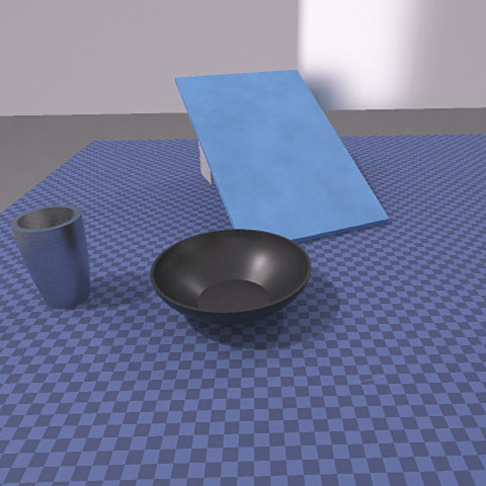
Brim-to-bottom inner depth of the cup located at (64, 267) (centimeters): 6.1
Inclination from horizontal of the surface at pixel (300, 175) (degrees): 30
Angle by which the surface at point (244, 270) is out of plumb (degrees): 55
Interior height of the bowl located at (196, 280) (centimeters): 3.2
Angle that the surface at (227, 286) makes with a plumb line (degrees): 89
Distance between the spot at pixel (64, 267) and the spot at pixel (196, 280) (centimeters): 9.8
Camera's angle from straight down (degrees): 62
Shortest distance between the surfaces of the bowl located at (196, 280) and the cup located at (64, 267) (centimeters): 5.2
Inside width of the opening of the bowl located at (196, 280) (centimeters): 11.4
